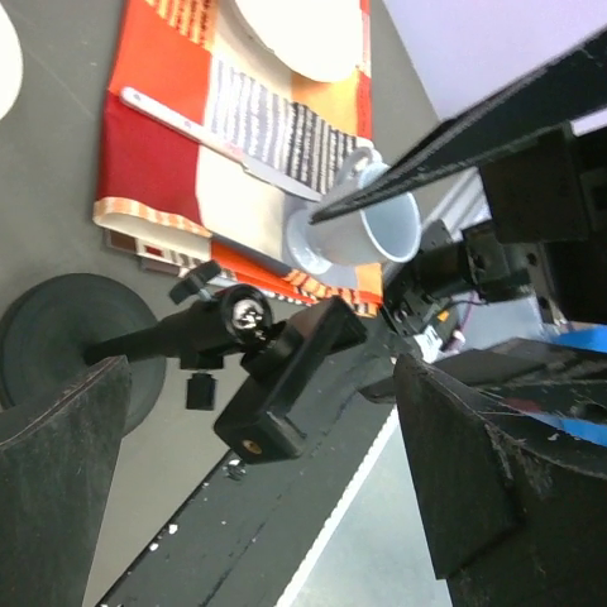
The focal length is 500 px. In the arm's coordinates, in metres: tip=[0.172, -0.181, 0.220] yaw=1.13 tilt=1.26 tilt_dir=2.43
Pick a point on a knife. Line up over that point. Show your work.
Knife: at (137, 100)
Going straight down, the gripper lands at: (51, 409)
Error right in the image: about 0.030 m
Error up in the image: about 0.233 m
Image right, in the arm's axes = (cos(yaw), sin(yaw)) = (cos(1.13), sin(1.13)) = (0.427, 0.904)
Image up, in the arm's axes = (-sin(yaw), cos(yaw)) = (-0.904, 0.427)
Move = error right * image right + error up * image up = 0.030 * (0.427, 0.904) + 0.233 * (-0.904, 0.427) = (-0.198, 0.127) m
Goal = tip + move = (0.172, -0.181) + (-0.198, 0.127) = (-0.026, -0.054) m
Length of the move = sqrt((-0.198)^2 + 0.127^2) = 0.235 m
Lined up before moving (within 0.02 m)? 0.235 >= 0.02, so no
